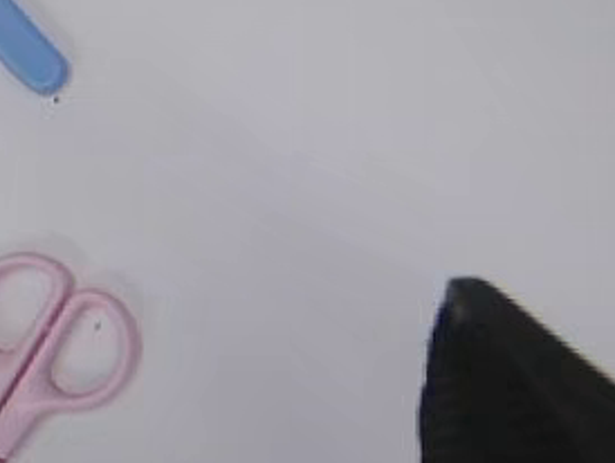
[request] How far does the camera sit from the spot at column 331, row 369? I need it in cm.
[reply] around 32.7 cm
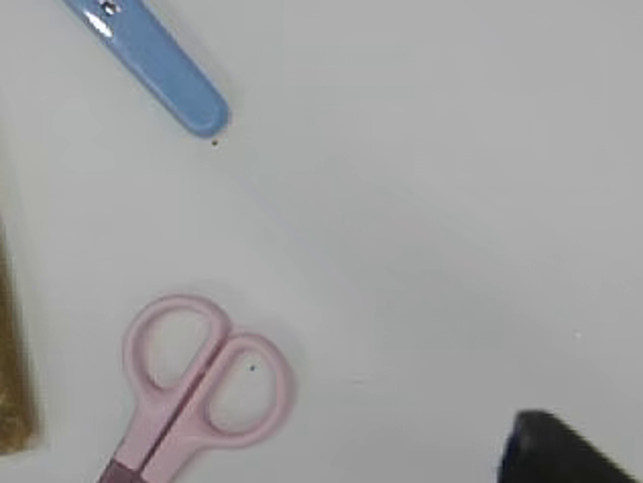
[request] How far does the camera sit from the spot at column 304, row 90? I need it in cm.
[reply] around 30.7 cm
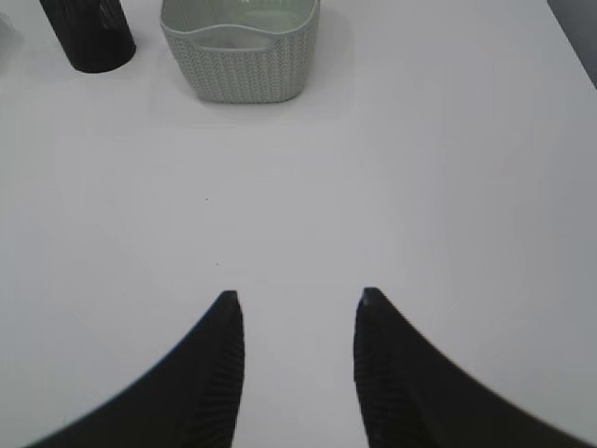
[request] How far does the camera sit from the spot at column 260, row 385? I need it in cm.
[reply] around 32.1 cm
